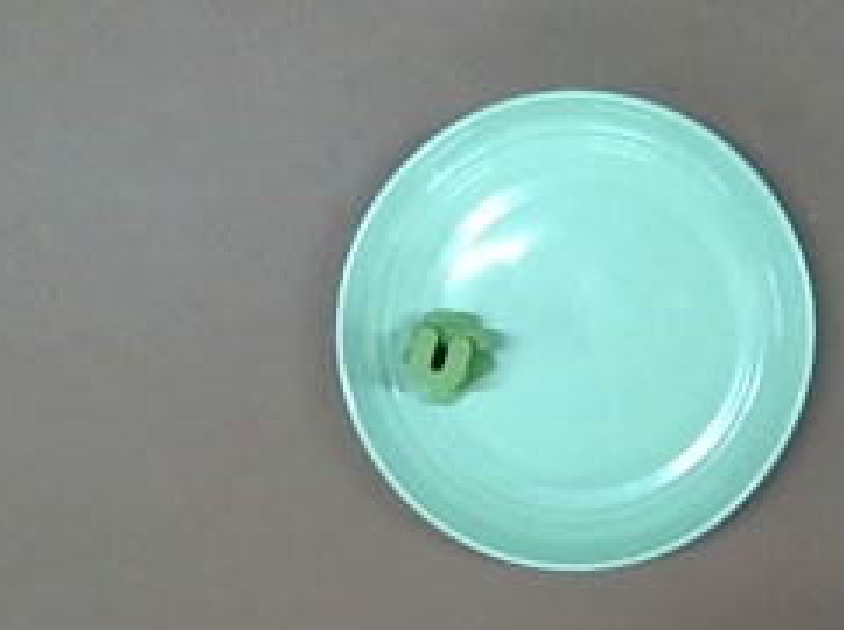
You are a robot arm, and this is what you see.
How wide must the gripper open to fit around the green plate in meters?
0.198 metres
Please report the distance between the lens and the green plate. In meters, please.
0.579 metres
